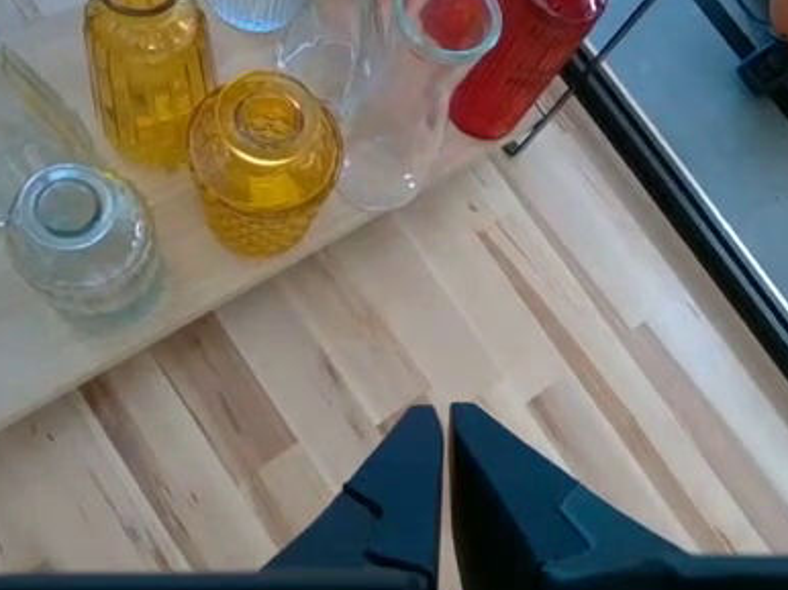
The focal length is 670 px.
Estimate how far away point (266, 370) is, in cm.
40.5
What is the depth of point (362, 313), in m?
0.428
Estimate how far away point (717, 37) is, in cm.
175.3
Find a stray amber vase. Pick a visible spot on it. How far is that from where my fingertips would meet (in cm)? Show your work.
Where the fingertips would meet: at (444, 432), depth ≈ 10.9 cm
Stray amber vase: at (266, 133), depth ≈ 28.9 cm
Forward = object depth − fingertip depth = 28.9 − 10.9 = 18.0 cm
Right of the fingertips ≈ -6.0 cm
Down from the fingertips ≈ -9.9 cm
Distance = √(forward² + right² + down²) = √(18.0² + (-6.0)² + (-9.9)²) = 21.4 cm
